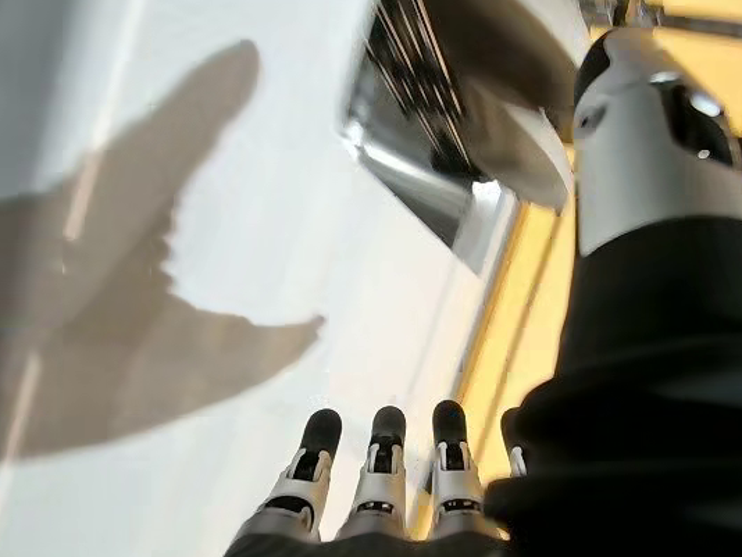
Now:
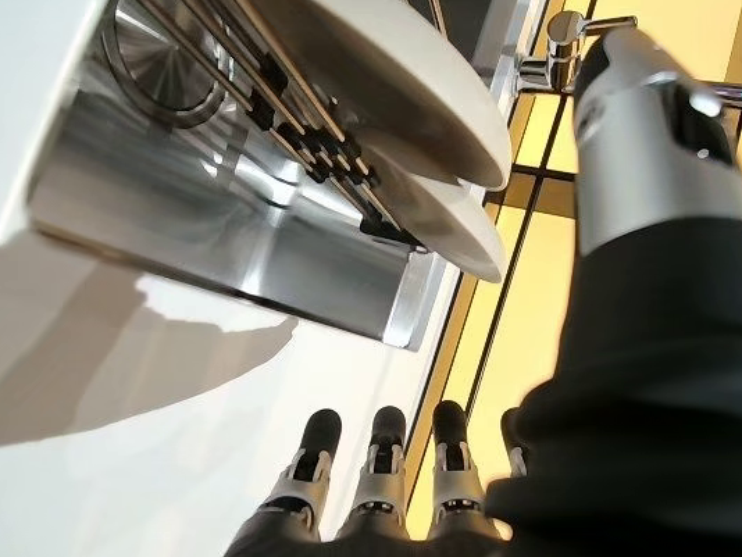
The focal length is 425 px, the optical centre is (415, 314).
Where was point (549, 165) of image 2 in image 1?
hidden
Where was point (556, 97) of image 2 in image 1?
hidden
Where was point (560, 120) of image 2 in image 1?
hidden
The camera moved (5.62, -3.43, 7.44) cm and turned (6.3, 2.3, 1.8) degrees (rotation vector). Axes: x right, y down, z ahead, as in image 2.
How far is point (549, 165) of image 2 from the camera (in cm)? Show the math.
In image 1: hidden, so can't triangulate
Depth by eye ≈ 60.6 cm
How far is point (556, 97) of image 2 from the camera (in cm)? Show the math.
In image 1: hidden, so can't triangulate
Depth by eye ≈ 61.1 cm
